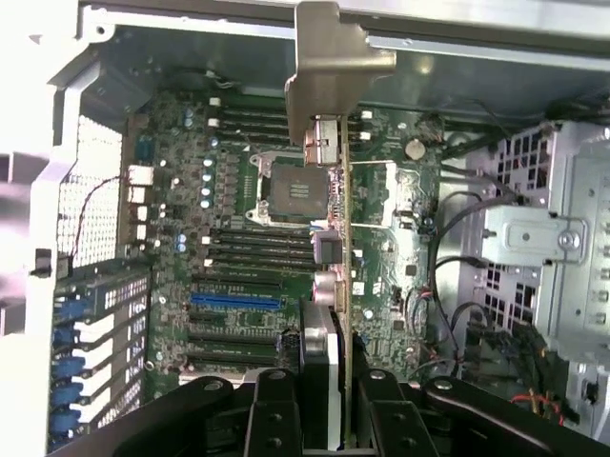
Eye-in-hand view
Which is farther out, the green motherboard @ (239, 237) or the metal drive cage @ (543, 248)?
the green motherboard
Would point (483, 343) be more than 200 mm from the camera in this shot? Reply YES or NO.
YES
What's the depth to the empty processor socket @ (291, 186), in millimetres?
377 mm
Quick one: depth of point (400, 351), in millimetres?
388 mm
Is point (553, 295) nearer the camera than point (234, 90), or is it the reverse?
point (553, 295)
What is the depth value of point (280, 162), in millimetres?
375 mm
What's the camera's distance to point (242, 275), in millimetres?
380 mm
